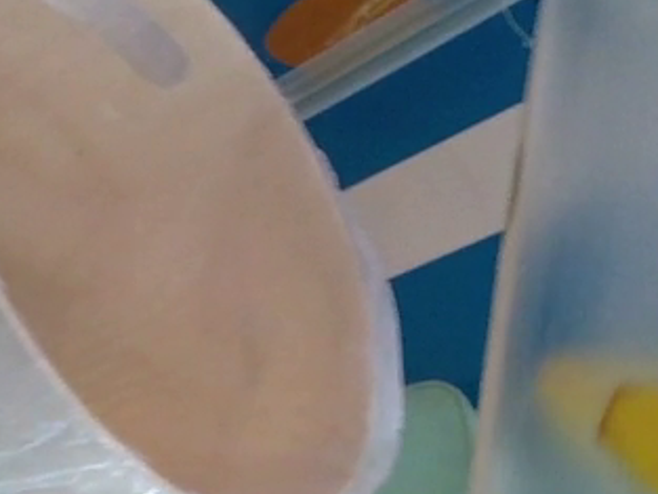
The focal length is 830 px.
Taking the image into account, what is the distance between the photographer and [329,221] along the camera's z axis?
16.44 inches

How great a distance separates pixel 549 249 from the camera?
219 mm

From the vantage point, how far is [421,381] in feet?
2.757

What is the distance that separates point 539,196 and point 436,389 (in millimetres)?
545

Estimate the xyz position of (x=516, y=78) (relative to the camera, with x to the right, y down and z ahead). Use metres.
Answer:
(0.182, -0.166, 0.845)

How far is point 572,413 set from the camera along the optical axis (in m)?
0.208

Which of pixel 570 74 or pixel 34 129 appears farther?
pixel 34 129

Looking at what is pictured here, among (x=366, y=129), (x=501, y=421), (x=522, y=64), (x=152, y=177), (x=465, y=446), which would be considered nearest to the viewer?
(x=501, y=421)

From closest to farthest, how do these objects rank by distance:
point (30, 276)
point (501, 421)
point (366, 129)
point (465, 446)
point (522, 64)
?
point (501, 421) → point (30, 276) → point (465, 446) → point (522, 64) → point (366, 129)

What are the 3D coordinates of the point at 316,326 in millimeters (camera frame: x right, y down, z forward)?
(-7, 39, 407)

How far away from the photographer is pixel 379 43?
0.889 metres

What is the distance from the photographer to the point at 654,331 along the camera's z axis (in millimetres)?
209

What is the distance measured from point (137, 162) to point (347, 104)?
51.9 centimetres

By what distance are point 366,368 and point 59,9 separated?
0.212 m

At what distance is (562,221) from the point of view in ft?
0.717

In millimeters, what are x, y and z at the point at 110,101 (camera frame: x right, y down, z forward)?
(-110, -73, 407)

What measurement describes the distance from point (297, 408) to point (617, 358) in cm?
20.5

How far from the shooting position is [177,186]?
0.433 meters

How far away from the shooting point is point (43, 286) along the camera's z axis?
1.520 feet

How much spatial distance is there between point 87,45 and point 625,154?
25.8 centimetres

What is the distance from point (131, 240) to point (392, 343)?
6.13 inches

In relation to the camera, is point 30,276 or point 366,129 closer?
point 30,276

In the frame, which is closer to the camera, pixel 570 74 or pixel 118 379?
pixel 570 74
